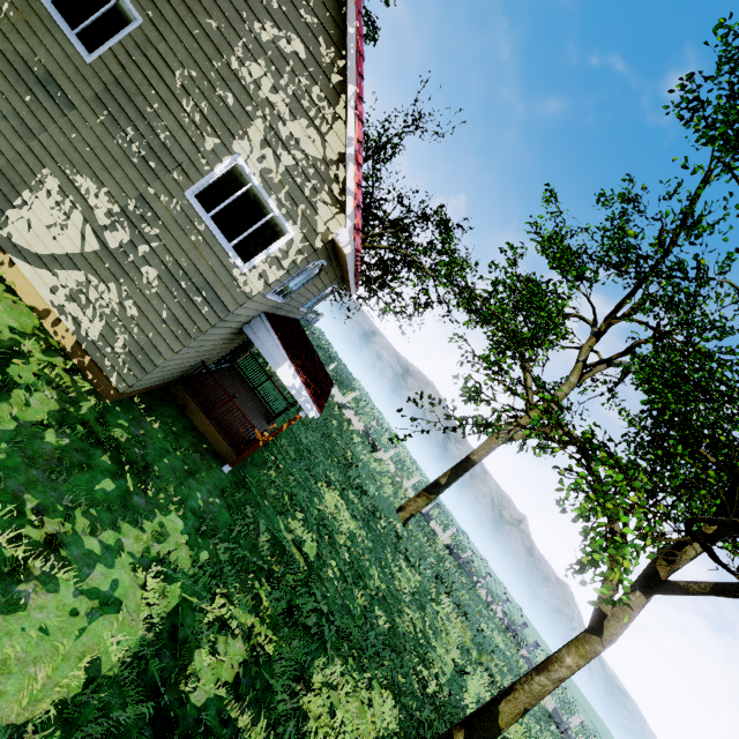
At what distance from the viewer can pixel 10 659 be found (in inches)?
165

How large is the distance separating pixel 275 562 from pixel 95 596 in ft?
16.4

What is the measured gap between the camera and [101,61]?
738 centimetres

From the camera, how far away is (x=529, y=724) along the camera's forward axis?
21625 millimetres

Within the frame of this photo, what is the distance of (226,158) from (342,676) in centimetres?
1241

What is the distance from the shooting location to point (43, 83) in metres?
7.37

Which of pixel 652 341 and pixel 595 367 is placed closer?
pixel 652 341

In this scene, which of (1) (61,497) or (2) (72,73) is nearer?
(1) (61,497)

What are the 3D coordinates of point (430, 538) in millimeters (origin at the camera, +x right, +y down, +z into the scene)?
(5199, 14507, 31688)

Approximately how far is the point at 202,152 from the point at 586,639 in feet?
51.2

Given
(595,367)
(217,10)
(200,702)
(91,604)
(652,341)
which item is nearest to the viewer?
(91,604)

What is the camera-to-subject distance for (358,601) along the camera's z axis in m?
12.7

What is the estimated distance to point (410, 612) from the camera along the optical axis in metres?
16.2

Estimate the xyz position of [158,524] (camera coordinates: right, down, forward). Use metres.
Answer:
(-4.13, 3.04, 7.23)

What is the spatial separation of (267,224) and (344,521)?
13.1 m

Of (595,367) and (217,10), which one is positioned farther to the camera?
(595,367)

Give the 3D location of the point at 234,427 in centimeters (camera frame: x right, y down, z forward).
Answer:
(-430, 187, 1182)

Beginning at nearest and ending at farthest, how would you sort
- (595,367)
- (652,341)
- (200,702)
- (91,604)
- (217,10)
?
(91,604) < (200,702) < (217,10) < (652,341) < (595,367)

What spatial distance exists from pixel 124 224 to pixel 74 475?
198 inches

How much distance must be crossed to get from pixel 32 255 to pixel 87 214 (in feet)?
4.74

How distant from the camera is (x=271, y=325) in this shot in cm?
1016

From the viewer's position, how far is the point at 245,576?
8.48 metres

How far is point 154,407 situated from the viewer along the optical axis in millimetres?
9422
